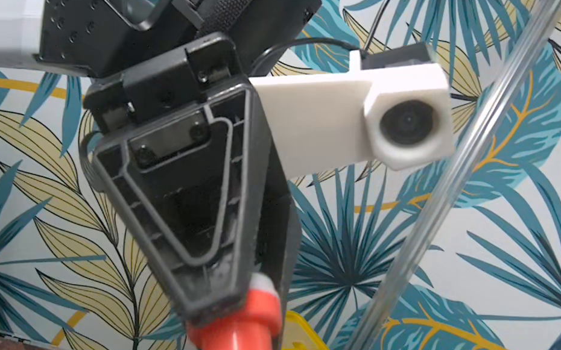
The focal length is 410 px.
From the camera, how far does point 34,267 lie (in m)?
0.674

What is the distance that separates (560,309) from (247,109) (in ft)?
2.323

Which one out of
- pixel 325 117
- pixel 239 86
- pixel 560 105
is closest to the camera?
pixel 239 86

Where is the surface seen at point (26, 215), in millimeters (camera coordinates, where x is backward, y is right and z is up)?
(-644, -422, -61)

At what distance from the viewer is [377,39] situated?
2.423 ft

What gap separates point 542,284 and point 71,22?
0.751 m

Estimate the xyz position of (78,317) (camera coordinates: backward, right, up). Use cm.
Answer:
(-72.7, -37.2, -24.2)

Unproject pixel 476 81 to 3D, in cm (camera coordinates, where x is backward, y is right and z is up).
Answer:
(-84.3, 38.8, 17.8)

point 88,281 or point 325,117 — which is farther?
point 88,281

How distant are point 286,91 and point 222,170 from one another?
0.176 feet

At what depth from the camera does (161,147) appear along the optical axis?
0.147 meters

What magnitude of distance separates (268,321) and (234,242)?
22 millimetres

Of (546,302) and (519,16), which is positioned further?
(519,16)

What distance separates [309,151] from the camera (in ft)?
0.638

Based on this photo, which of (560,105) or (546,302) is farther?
(560,105)

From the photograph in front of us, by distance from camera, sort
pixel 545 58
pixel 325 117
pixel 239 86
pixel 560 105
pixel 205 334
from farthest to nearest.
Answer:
pixel 545 58
pixel 560 105
pixel 325 117
pixel 239 86
pixel 205 334

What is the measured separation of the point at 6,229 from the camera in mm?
641

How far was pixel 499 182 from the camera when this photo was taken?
0.814 meters

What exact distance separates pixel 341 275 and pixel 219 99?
784mm

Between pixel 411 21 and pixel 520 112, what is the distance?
27.8 centimetres

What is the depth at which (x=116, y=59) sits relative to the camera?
232mm

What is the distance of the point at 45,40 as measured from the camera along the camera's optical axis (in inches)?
9.69

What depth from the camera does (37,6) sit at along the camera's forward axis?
0.811ft
